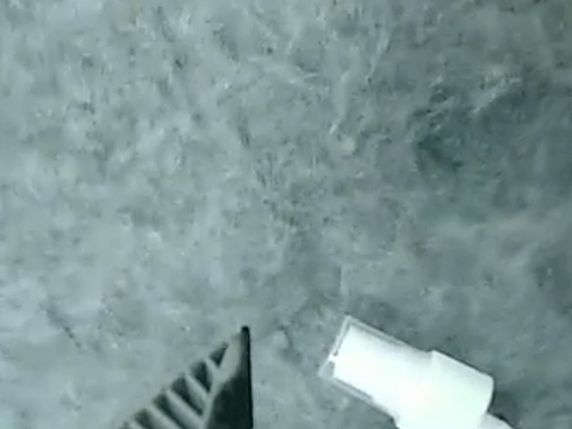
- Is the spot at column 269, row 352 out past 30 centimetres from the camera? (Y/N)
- N
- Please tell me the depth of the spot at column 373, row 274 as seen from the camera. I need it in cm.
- About 19.7 centimetres
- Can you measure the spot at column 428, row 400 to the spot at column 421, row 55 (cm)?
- About 8.4 centimetres
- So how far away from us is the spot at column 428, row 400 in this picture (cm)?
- About 18.4 centimetres
